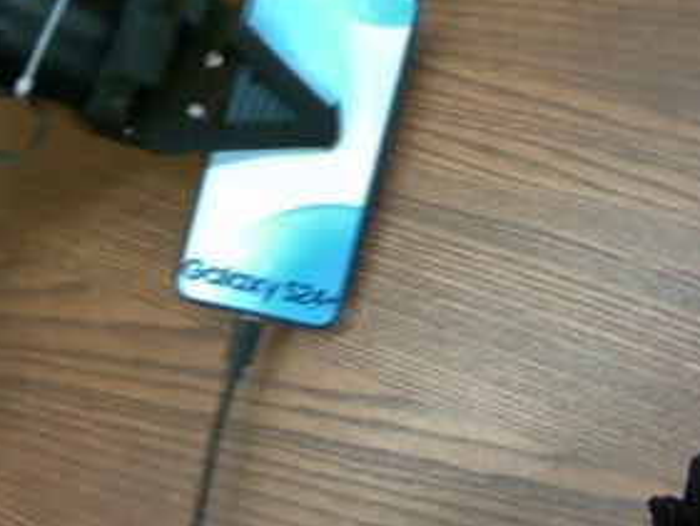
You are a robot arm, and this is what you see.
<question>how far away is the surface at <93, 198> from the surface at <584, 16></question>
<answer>27.1 cm.</answer>
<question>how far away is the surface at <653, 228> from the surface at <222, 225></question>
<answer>19.2 cm.</answer>
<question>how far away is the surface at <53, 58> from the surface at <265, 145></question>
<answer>9.1 cm.</answer>
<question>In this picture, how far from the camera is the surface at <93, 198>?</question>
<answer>43.1 cm.</answer>
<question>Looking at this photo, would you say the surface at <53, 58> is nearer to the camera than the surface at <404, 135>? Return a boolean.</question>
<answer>True</answer>
